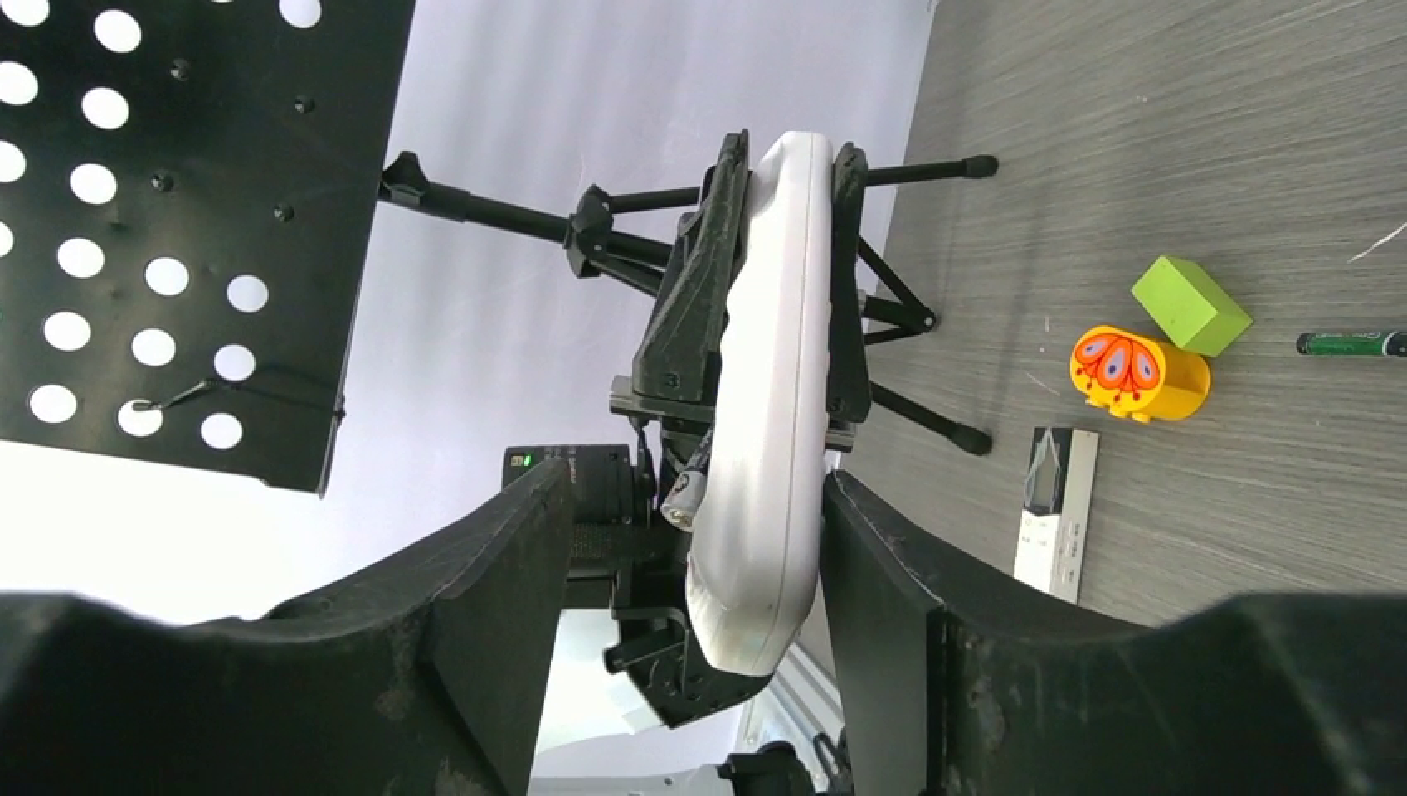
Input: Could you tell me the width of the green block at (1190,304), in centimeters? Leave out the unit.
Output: 3.7
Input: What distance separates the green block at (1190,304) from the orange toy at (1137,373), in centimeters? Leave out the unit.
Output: 4.1
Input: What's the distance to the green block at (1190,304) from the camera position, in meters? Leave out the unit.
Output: 0.353
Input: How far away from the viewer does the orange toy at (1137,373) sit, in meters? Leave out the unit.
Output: 0.368
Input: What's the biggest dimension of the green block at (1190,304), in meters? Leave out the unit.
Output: 0.055
